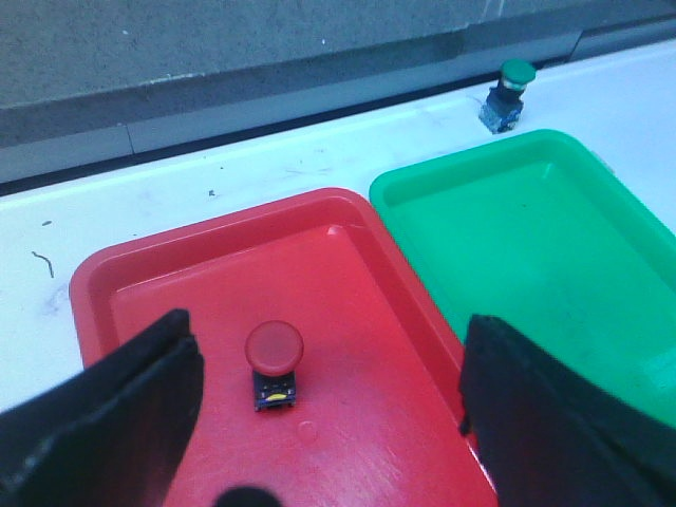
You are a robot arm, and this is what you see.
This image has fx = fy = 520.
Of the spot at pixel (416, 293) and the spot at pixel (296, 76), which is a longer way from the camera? The spot at pixel (296, 76).
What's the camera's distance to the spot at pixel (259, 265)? 46.5 centimeters.
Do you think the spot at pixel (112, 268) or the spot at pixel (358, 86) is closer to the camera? The spot at pixel (112, 268).
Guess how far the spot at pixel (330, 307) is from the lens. 44.5 centimeters.
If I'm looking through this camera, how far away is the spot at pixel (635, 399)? 41.3 centimeters.
